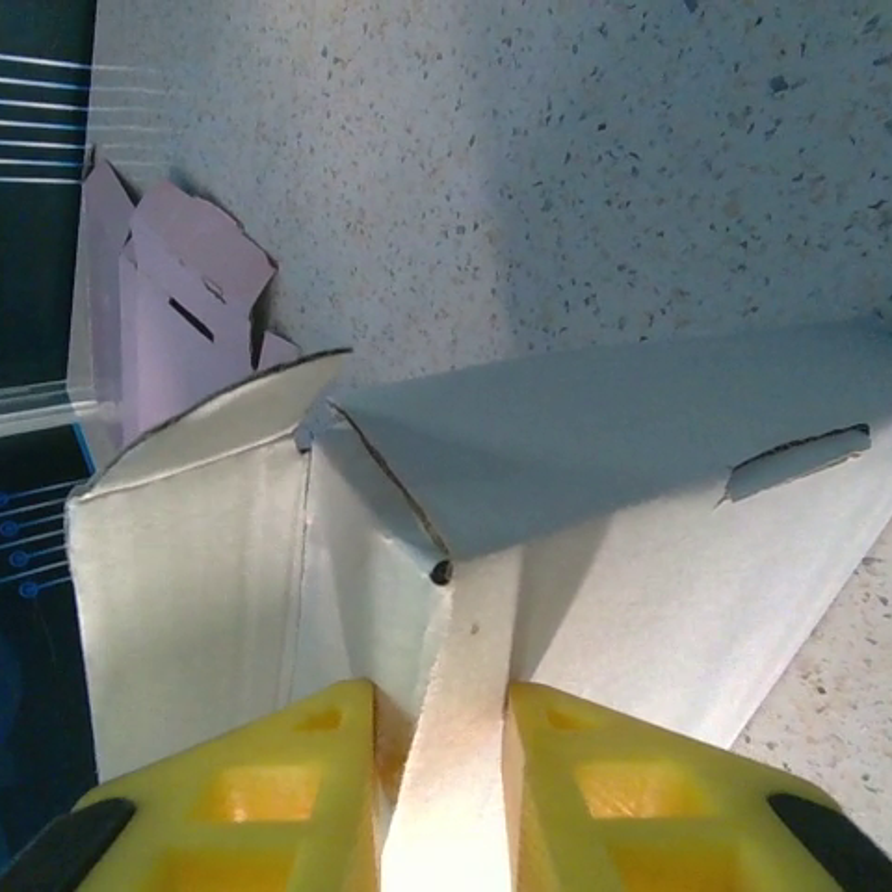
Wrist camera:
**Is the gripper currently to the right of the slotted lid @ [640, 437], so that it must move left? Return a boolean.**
False

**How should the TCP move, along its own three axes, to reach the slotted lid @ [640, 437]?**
Right 2.6 cm, up 3.1 cm, forward 2.0 cm

